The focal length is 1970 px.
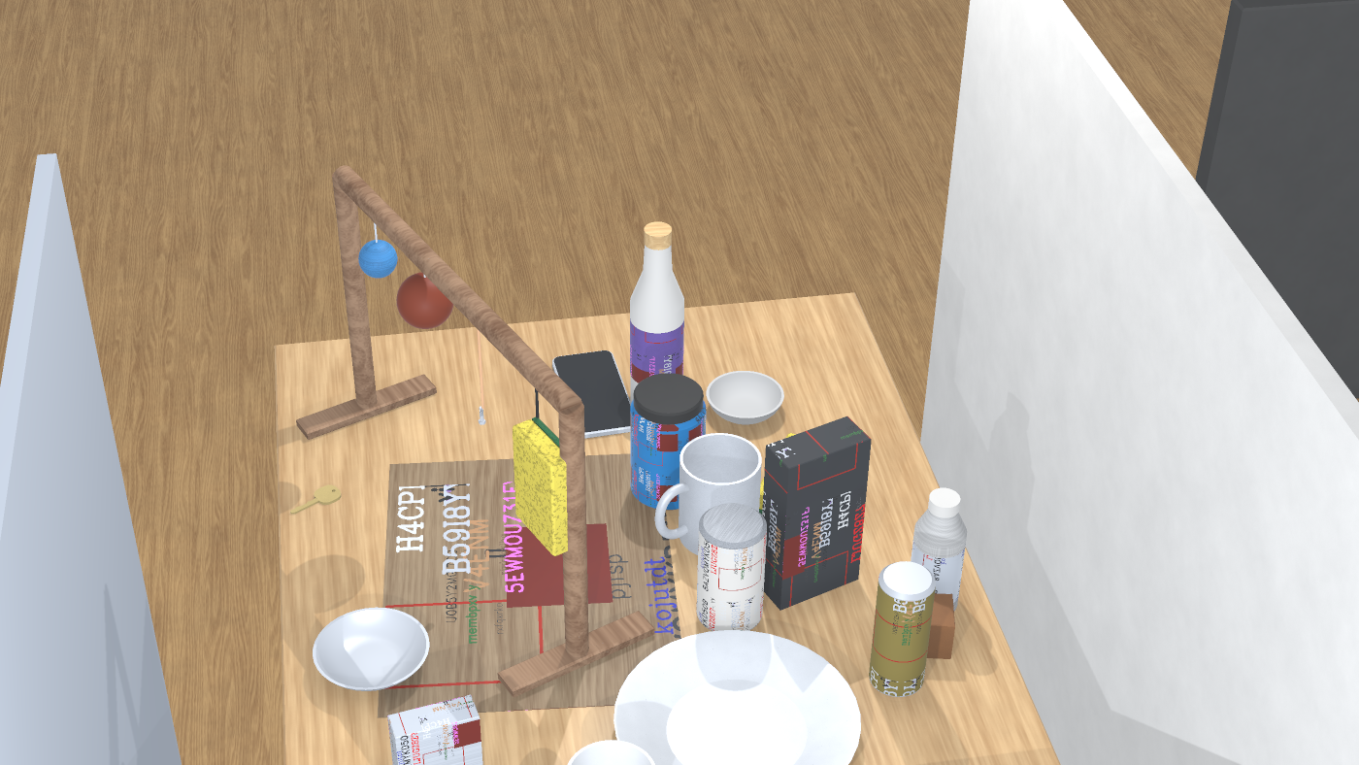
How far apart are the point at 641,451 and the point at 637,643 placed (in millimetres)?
219

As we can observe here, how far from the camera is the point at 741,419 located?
218.6 cm

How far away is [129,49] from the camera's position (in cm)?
482.6

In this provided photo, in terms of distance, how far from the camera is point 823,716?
1847mm

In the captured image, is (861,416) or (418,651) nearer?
(418,651)

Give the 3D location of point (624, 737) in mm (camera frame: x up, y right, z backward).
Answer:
(-326, -50, -1810)

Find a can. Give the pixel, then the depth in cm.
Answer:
(902, 628), 182.4 cm

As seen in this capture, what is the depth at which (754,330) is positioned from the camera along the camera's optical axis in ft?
7.743

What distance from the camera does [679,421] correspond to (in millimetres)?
2021

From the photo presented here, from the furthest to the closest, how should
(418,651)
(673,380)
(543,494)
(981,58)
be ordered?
(981,58), (673,380), (418,651), (543,494)

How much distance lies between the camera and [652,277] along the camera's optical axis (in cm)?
212.9

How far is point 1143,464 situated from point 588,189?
103.22 inches

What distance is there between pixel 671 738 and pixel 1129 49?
3.472m

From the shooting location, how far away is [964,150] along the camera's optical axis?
2297 mm

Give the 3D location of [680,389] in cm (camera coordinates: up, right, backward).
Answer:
(-0.8, 0.2, -204.7)

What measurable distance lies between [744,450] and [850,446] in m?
0.177

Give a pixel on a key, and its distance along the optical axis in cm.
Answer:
[320, 497], 210.0 cm

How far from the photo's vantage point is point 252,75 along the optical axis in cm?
473.3

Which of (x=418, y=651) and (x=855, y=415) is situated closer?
(x=418, y=651)
